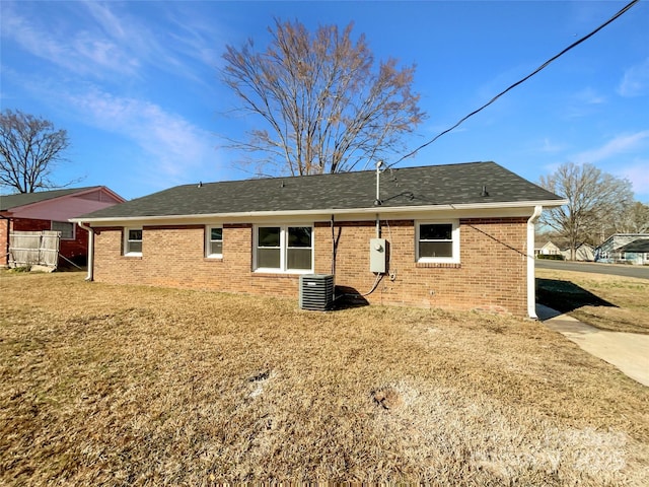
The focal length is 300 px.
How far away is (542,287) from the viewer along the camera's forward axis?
1285 cm

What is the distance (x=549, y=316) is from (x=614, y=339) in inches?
74.0

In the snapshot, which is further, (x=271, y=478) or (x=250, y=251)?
(x=250, y=251)

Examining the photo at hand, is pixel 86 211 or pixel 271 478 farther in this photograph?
pixel 86 211

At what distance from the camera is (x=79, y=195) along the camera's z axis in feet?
68.2

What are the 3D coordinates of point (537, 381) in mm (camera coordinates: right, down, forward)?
(2696, 1748, 3793)

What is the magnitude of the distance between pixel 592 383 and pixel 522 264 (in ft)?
12.4

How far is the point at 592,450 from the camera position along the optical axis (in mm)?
2518

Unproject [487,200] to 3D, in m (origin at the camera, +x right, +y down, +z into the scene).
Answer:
(3.93, -1.04, 7.25)

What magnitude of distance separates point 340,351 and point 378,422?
1.88m

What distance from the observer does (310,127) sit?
20.8m

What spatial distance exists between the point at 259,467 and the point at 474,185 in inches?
335

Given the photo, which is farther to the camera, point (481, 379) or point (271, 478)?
point (481, 379)

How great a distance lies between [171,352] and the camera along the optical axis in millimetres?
4625

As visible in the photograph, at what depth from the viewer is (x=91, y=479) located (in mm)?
2139

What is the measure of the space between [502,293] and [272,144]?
18.0m

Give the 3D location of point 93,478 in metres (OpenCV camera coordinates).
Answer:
(-1.65, 1.68, 2.15)

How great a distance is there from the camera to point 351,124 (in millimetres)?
20609

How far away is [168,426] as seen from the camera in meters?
2.76

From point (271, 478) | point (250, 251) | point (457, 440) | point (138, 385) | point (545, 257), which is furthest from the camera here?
point (545, 257)

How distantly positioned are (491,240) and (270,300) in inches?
239

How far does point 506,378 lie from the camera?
152 inches

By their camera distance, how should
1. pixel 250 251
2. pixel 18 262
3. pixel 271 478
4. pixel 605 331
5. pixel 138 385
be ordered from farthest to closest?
pixel 18 262
pixel 250 251
pixel 605 331
pixel 138 385
pixel 271 478
